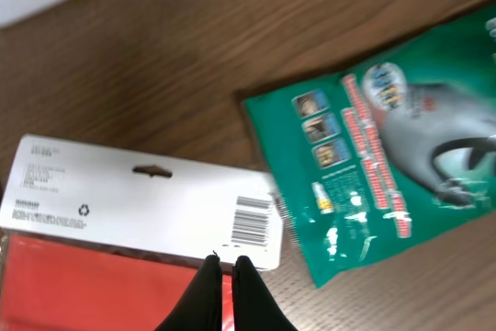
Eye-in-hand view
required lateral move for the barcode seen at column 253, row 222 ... right
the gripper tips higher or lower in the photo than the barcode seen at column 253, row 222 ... lower
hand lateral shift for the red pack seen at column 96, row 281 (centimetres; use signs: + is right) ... -9
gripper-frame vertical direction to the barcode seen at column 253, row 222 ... down
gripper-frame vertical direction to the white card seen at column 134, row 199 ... down
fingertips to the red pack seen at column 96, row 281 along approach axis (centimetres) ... 7
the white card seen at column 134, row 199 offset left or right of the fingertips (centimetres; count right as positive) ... -7
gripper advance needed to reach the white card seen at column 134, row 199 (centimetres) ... 11
